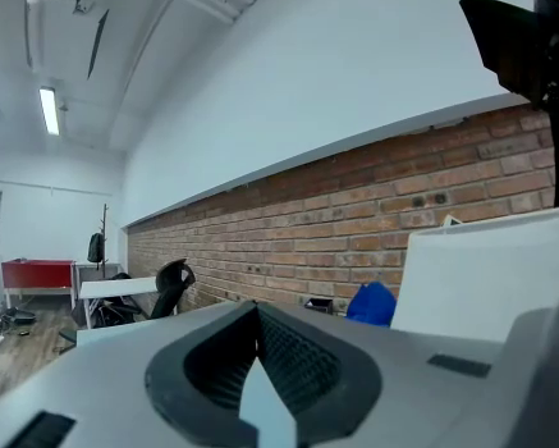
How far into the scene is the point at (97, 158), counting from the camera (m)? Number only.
2.869
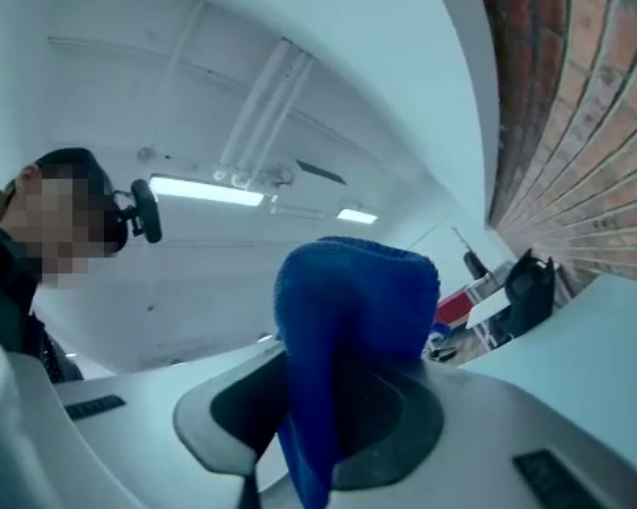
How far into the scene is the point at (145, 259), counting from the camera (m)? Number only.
2.580
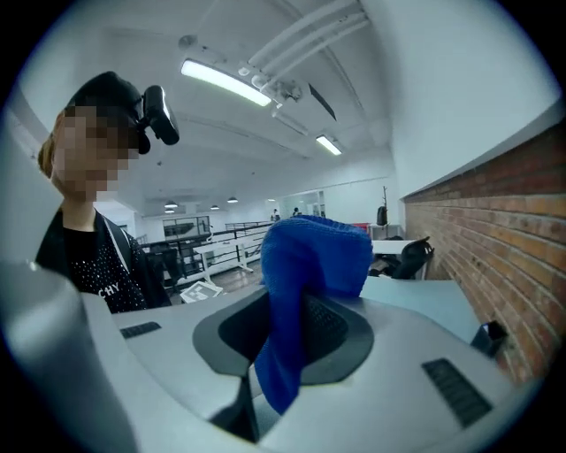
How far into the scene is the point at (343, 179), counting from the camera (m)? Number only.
4.225
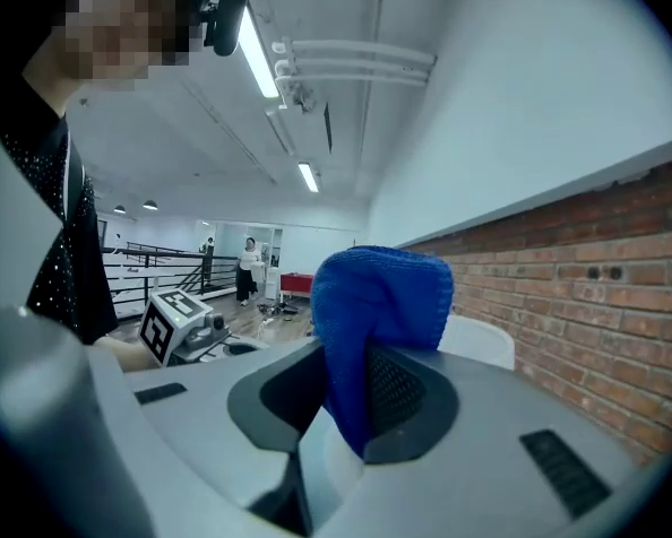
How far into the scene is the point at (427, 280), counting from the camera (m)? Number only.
0.076
